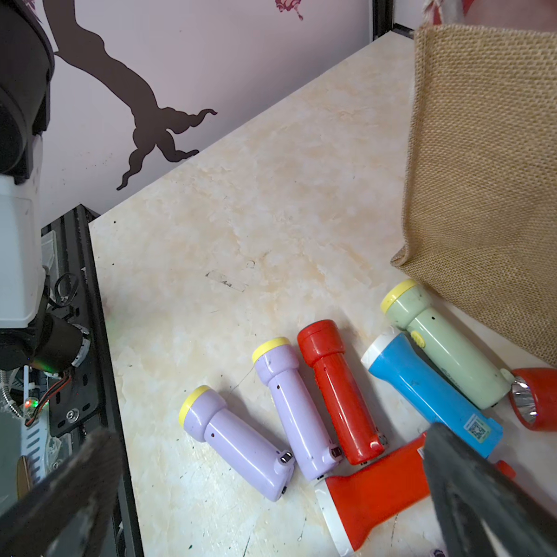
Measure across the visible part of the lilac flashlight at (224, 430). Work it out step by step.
Physical size: about 12.2 cm
Edge pixels: (186, 399), (288, 483)
Size in the image = sqrt((288 - 186)^2 + (483 - 399)^2) = 132 px
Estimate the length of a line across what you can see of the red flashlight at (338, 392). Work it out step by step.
Physical size: about 3.4 cm
Edge pixels: (323, 399), (357, 385)
Size in the image = sqrt((357 - 323)^2 + (399 - 385)^2) = 37 px
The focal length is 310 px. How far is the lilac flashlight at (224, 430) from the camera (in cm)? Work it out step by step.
Distance from the camera = focal length * physical size / size in the image = 310 * 12.2 / 132 = 28.7 cm
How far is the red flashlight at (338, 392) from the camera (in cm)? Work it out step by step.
Distance from the camera = focal length * physical size / size in the image = 310 * 3.4 / 37 = 28.5 cm
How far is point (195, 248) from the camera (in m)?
0.48
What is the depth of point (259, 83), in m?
0.64
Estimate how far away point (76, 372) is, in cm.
41.9
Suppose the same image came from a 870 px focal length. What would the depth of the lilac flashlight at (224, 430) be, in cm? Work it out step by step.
Distance from the camera = focal length * physical size / size in the image = 870 * 12.2 / 132 = 80.4 cm
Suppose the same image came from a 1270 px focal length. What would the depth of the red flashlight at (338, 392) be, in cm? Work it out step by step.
Distance from the camera = focal length * physical size / size in the image = 1270 * 3.4 / 37 = 116.7 cm
